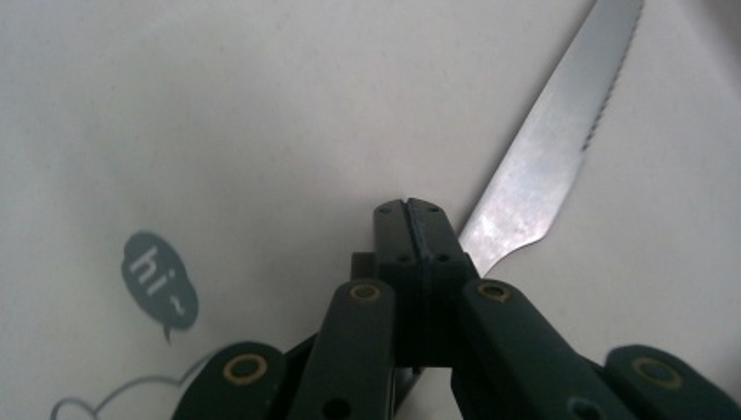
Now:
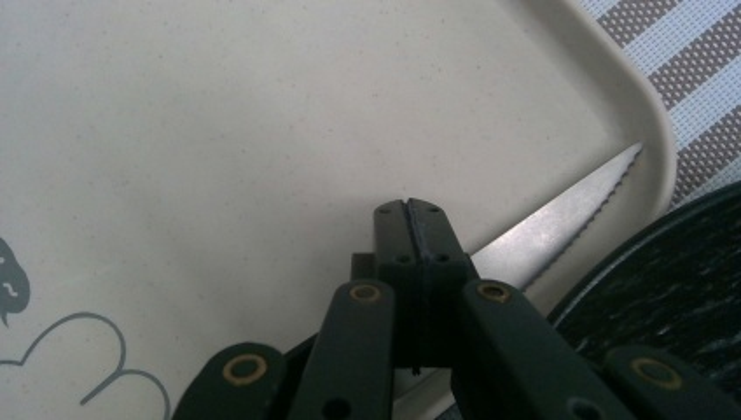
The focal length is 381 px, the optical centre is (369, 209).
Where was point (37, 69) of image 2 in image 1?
[237, 73]
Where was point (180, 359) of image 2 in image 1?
hidden
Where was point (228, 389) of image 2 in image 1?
on the gripper
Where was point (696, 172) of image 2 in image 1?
out of view
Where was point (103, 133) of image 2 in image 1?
[299, 153]
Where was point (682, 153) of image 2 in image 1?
out of view
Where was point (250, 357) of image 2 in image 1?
on the gripper
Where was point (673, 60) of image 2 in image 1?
out of view
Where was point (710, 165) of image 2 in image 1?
out of view
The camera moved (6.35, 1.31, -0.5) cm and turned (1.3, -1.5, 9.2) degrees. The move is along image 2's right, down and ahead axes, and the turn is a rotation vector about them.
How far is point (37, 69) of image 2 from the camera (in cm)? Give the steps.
In image 1: (237, 73)
Lens distortion: small
Without the rotation = (237, 73) rotated by (-1.3, 1.5, -9.2) degrees = (230, 105)
Shift in x = 230 - 37 = 193 px
Pixels from centre = 230 - 369 = -139 px
Depth = (focal length × move right - pixels from centre × move ahead) / shift = (381 × 6.35 - (-139) × (-0.5)) / 193 = (2419.35 - 69.5) / 193 = 2349.85 / 193 = 12.2 cm
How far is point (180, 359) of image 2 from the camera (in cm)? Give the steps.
In image 1: hidden, so can't triangulate
Depth by eye ≈ 11.6 cm
